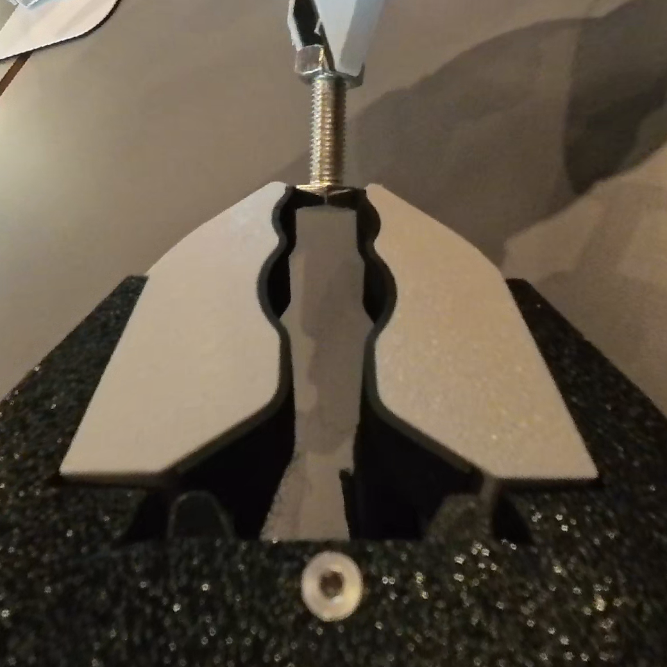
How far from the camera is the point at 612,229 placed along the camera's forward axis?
176 mm

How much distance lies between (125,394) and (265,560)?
3.2 cm

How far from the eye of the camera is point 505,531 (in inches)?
2.74

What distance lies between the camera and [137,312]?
87 mm

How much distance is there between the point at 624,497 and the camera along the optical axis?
67 millimetres

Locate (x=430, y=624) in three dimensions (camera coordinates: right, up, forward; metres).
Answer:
(0.009, -0.025, 0.054)

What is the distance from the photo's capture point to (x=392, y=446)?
76mm

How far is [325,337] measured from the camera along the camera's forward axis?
0.207 m

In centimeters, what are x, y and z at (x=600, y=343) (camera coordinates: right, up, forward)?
(8.4, -0.1, 16.7)

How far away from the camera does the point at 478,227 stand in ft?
0.643

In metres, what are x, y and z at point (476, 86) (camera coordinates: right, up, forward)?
(0.065, 0.113, 0.217)

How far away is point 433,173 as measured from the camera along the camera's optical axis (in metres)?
0.212

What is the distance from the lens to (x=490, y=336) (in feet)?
0.280
